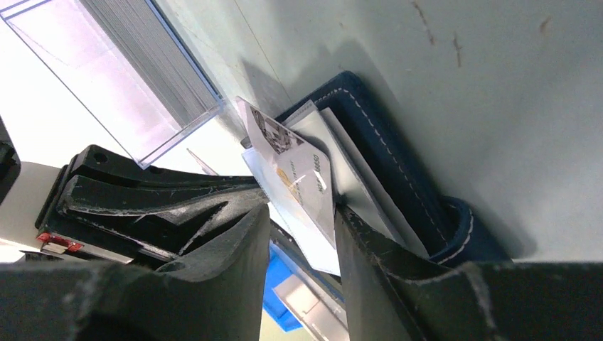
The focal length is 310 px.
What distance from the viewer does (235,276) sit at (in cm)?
7.3

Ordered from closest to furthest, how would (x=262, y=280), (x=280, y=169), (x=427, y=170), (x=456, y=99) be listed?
(x=456, y=99)
(x=427, y=170)
(x=262, y=280)
(x=280, y=169)

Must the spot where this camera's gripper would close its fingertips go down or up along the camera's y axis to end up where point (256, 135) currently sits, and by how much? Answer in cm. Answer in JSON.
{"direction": "up", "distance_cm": 3.4}

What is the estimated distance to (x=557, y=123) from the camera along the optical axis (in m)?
0.046

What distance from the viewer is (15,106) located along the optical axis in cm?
61.1

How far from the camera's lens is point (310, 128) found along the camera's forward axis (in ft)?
0.344

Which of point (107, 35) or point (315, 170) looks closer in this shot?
point (315, 170)

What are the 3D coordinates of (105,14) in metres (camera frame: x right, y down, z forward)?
(-0.104, -0.082, 0.158)

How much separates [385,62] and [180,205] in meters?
0.162

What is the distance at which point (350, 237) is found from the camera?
0.103 meters

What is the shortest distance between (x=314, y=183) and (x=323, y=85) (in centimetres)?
5.0

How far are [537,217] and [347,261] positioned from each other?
6.4cm

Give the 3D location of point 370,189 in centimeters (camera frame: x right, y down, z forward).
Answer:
(2.2, 0.6, 10.1)

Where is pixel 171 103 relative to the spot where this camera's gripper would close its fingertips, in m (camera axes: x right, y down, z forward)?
(-0.077, -0.057, 0.029)

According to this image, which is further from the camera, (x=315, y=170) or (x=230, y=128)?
(x=230, y=128)

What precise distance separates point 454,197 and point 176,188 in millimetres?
168

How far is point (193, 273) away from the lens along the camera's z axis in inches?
2.44

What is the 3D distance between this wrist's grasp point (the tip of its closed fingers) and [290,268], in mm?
602

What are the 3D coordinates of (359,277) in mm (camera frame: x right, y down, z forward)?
(16, 31, 89)

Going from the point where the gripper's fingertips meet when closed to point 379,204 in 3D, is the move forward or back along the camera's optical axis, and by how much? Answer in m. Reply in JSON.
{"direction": "back", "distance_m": 0.047}

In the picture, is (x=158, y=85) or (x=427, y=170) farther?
(x=158, y=85)

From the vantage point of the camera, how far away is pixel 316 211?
14.5 centimetres

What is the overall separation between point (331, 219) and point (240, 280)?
65 mm

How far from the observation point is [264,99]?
13.6 cm

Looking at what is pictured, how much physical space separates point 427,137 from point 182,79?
15.4 cm

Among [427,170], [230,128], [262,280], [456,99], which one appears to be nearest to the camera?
[456,99]

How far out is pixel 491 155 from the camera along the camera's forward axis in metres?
0.060
